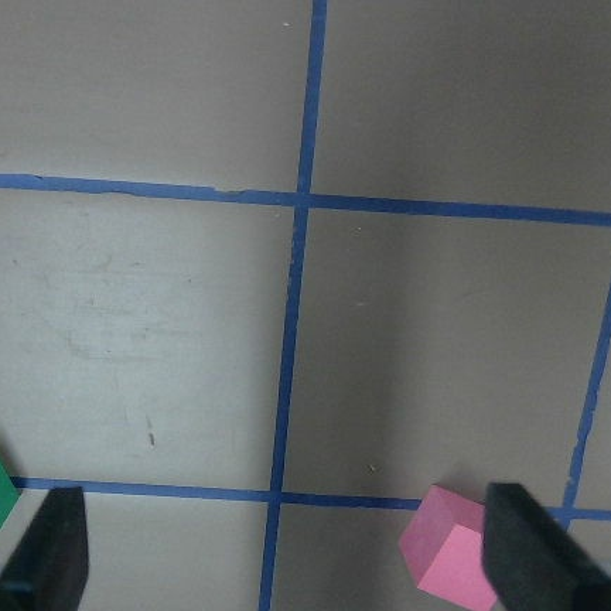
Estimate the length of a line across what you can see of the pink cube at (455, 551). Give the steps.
Real size ≈ 7.9 cm
Endpoints: (437, 594), (476, 502)
Apparent size = √((476 − 437)² + (594 − 502)²) = 100 px
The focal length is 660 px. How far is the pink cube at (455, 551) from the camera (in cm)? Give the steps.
Depth = focal length × real size / apparent size = 660 × 7.9 / 100 = 52.1 cm
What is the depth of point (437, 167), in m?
0.47
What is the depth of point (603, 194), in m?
0.47
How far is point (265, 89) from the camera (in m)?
0.46
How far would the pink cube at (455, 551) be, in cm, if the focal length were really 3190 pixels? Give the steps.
Depth = focal length × real size / apparent size = 3190 × 7.9 / 100 = 252.0 cm
